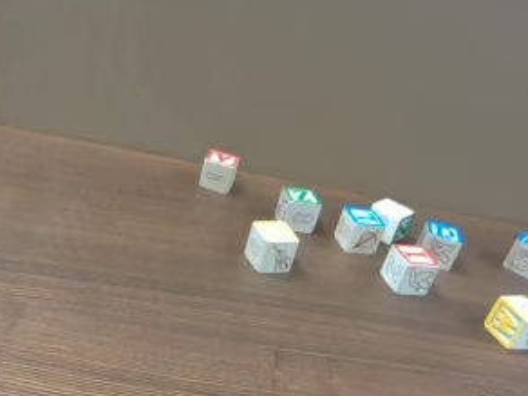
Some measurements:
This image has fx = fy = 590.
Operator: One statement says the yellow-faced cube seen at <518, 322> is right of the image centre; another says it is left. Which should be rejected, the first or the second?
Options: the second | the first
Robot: the second
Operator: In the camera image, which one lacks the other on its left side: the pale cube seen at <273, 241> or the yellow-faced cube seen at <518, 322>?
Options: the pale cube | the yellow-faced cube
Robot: the pale cube
